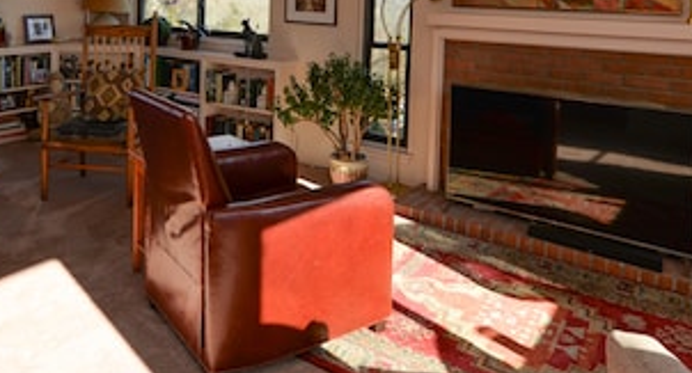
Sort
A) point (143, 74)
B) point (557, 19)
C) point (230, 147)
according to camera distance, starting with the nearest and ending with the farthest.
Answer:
point (230, 147), point (557, 19), point (143, 74)

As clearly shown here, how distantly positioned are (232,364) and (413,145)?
2.82 meters

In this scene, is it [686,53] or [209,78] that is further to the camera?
[209,78]

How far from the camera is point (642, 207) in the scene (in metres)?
4.13

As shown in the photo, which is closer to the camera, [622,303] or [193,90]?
[622,303]

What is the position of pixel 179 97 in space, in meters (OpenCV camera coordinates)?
(-1.43, -0.76, 6.19)

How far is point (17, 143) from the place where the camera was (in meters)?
6.14

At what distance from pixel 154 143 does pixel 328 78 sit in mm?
2178

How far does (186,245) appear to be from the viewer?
2.79m

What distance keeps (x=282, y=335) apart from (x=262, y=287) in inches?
9.0

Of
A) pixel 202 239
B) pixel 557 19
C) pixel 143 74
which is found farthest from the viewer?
pixel 143 74

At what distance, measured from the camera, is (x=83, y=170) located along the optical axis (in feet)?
16.2

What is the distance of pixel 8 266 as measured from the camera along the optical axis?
143 inches

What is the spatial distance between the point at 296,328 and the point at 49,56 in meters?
4.59

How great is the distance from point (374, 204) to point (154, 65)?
11.8ft

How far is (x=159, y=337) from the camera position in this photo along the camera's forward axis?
3052 millimetres

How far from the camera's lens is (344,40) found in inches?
213

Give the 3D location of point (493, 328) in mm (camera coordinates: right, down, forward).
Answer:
(613, 595, 3326)

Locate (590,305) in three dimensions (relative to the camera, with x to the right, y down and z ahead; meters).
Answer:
(1.10, 0.53, 3.63)

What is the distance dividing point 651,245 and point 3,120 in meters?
5.04

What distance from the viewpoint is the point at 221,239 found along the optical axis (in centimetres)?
259

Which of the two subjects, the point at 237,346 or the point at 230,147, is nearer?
the point at 237,346

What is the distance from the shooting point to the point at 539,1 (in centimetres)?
452
